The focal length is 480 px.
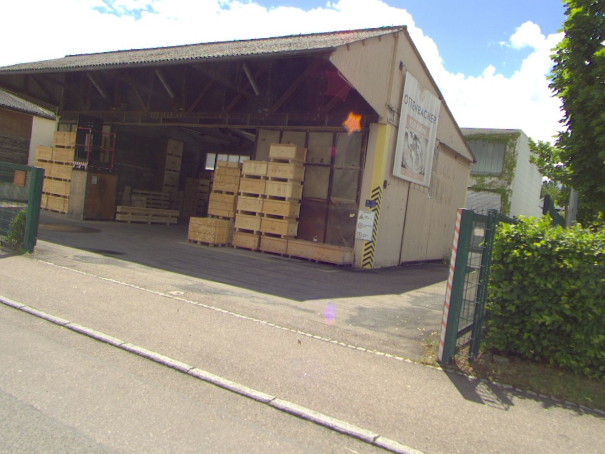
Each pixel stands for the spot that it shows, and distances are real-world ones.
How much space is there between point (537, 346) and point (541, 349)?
0.17 feet

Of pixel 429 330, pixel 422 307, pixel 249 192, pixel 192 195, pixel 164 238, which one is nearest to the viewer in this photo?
pixel 429 330

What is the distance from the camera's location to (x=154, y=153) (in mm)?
29447

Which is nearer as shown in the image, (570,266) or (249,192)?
(570,266)

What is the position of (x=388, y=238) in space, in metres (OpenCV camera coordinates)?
(2.81, 0.35, 15.75)

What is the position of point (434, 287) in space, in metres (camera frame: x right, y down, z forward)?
(3.51, 1.55, 12.68)

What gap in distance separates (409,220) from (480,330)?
11.5 metres

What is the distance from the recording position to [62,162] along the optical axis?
2278 cm

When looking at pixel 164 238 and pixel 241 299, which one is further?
pixel 164 238

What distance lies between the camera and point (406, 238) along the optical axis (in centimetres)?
1678

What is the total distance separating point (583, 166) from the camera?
7.03 meters

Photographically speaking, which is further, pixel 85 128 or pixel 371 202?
pixel 85 128

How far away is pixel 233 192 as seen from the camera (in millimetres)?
17003

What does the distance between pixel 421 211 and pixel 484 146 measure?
995 inches

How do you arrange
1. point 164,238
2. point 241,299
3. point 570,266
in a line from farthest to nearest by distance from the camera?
point 164,238
point 241,299
point 570,266

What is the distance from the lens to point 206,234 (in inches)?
642

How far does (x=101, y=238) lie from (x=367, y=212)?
27.2ft

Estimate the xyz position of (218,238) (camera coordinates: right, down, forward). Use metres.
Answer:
(-2.78, 0.38, 16.20)

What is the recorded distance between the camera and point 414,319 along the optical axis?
26.3 ft

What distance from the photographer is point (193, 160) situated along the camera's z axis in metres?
32.1

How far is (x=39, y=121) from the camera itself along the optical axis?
2795 cm

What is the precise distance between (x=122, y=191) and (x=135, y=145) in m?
4.28

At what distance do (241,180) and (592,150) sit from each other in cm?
1161
